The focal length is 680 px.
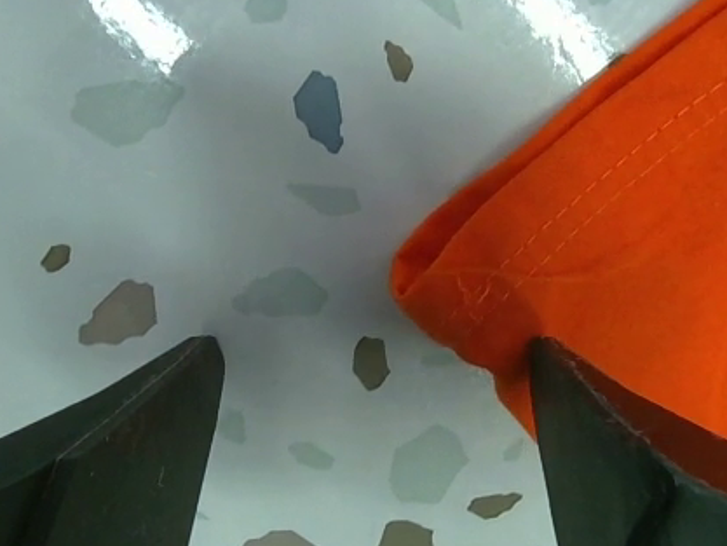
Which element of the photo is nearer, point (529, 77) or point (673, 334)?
point (529, 77)

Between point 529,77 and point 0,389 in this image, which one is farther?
point 0,389

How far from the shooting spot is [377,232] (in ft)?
0.470

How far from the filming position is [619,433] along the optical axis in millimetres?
90

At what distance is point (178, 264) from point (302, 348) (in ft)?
0.107

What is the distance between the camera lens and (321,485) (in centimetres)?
17.1

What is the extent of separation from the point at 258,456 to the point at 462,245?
72 mm

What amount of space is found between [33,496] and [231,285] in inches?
2.94

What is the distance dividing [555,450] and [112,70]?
11.0 centimetres

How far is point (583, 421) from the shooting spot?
0.105m

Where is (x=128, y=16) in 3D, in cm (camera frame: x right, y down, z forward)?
(-4.3, -4.7, 12.6)

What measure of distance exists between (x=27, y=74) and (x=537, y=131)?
0.325 ft

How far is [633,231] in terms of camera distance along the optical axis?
0.142 meters

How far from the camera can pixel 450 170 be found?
13.8cm

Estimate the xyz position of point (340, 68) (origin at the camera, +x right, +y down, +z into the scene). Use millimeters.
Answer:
(-4, -39, 130)

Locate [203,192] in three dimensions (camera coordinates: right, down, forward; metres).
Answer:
(-0.032, -0.016, 0.140)

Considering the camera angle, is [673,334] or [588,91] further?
[673,334]

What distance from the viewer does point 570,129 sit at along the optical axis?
133 mm

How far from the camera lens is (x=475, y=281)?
14.4 centimetres

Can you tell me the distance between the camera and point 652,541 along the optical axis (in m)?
0.078
